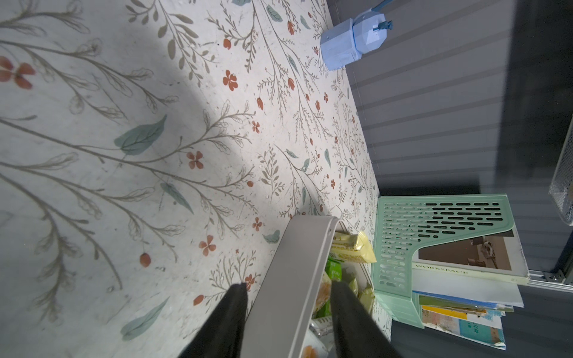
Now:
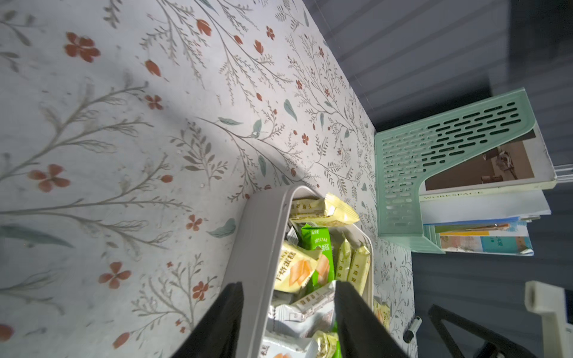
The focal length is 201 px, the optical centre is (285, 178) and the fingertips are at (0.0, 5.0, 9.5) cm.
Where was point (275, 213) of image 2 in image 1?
[321, 235]
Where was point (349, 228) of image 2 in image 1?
[358, 271]
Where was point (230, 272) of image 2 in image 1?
[269, 275]
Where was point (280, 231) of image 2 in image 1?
[325, 249]
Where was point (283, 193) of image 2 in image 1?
[328, 220]
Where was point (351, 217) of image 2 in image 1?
[371, 257]
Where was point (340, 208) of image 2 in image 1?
[366, 247]
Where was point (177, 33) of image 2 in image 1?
[276, 84]
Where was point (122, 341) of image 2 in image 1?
[198, 301]
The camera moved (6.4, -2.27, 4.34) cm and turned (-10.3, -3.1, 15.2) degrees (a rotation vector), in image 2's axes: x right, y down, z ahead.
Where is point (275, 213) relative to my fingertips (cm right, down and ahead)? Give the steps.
Match in image 1: (321, 235)
Lens distortion: small
Without the rotation = (321, 235) rotated by (10.3, 3.1, -15.2) degrees = (340, 186)
Parallax in x = 340 − 275 = 65 px
Pixels from centre = 340 − 285 = 55 px
Depth = (focal length × move right − pixels from centre × move ahead) ÷ parallax = (201 × 6.4 − 55 × 4.34) ÷ 65 = (1286.4 − 238.7) ÷ 65 = 1047.7 ÷ 65 = 16.1 cm
Right of the camera ≈ -0.8 cm
Down from the camera ≈ 2.6 cm
Offset = (right, down, depth) − fingertips = (-0.8, 2.6, 16.1) − (0.0, 5.0, 9.5) = (-0.8, -2.4, 6.6) cm
Between the fingers? no
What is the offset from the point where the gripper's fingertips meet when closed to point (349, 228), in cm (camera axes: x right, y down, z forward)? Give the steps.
Match in image 1: (358, 271)
Lens distortion: small
Without the rotation = (358, 271) rotated by (10.3, 3.1, -15.2) degrees = (383, 210)
Parallax in x = 383 − 349 = 34 px
Pixels from centre = 383 − 285 = 98 px
Depth = (focal length × move right − pixels from centre × move ahead) ÷ parallax = (201 × 6.4 − 98 × 4.34) ÷ 34 = (1286.4 − 425.32) ÷ 34 = 861.08 ÷ 34 = 25.3 cm
Right of the camera ≈ 8.1 cm
Down from the camera ≈ 5.9 cm
Offset = (right, down, depth) − fingertips = (8.1, 5.9, 25.3) − (0.0, 5.0, 9.5) = (8.1, 0.9, 15.8) cm
Between the fingers? no
